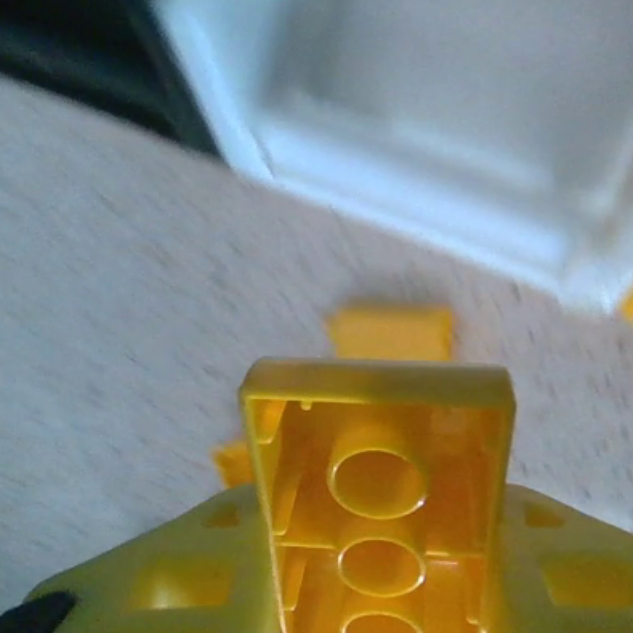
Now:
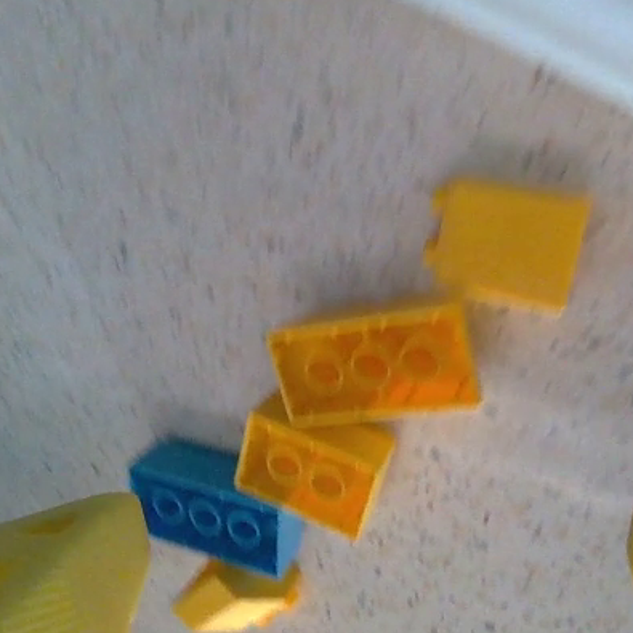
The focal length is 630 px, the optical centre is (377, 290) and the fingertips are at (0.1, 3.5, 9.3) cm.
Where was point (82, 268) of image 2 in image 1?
[65, 409]
